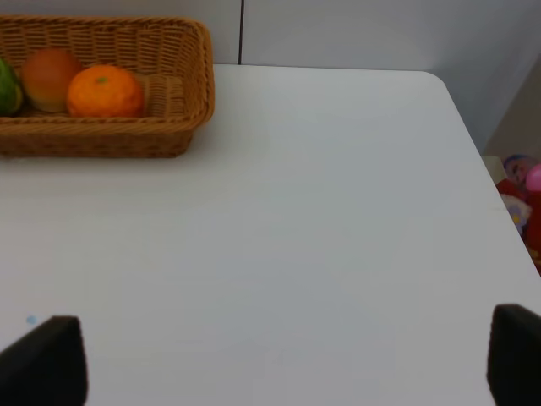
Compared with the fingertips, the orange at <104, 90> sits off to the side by 6 in left.
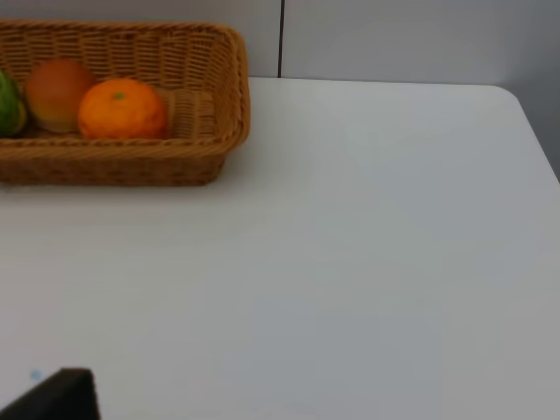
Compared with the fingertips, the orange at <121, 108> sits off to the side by 6 in left.
